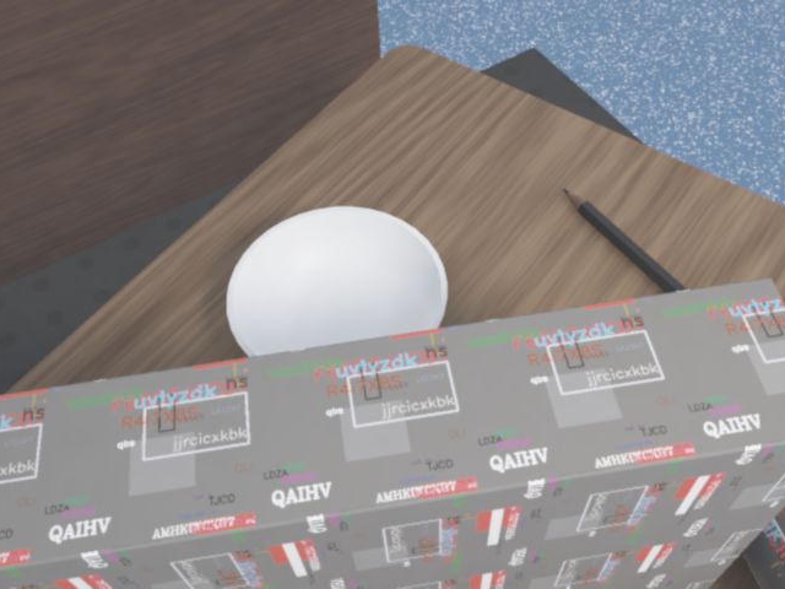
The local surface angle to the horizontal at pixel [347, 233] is 54°.
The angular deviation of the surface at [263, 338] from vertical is 42°.
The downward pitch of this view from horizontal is 55°.
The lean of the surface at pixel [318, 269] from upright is 57°.
